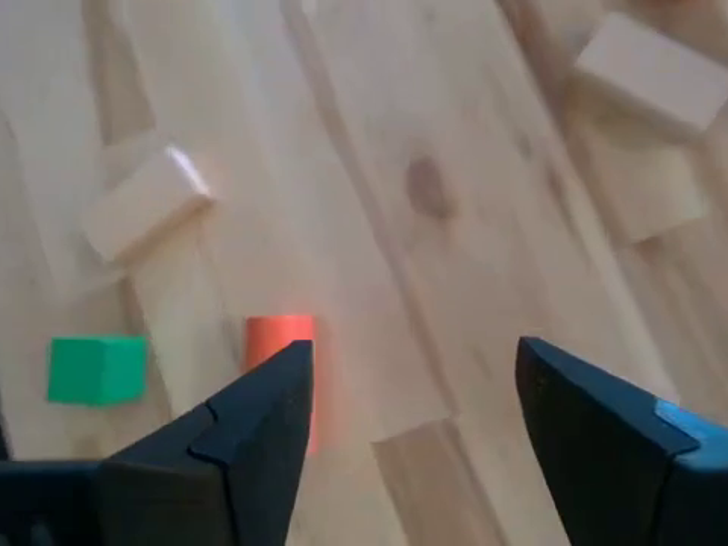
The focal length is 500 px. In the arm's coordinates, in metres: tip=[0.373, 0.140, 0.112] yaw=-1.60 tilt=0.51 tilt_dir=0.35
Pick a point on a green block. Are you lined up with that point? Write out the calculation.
Green block: at (96, 363)
Where the gripper would land: (451, 344)
Offset right in the image: about -0.157 m
Offset up in the image: about -0.010 m
Image right, in the arm's axes = (cos(yaw), sin(yaw)) = (cos(-1.60), sin(-1.60)) = (-0.029, -1.000)
Image up, in the arm's axes = (-sin(yaw), cos(yaw)) = (1.000, -0.029)
Move = offset right * image right + offset up * image up = -0.157 * (-0.029, -1.000) + (-0.010) * (1.000, -0.029) = (-0.005, 0.157) m
Goal = tip + move = (0.373, 0.140) + (-0.005, 0.157) = (0.368, 0.297) m
Distance to move = sqrt((-0.005)^2 + 0.157^2) = 0.157 m
Lined up (within 0.02 m)? 0.157 >= 0.02, so no
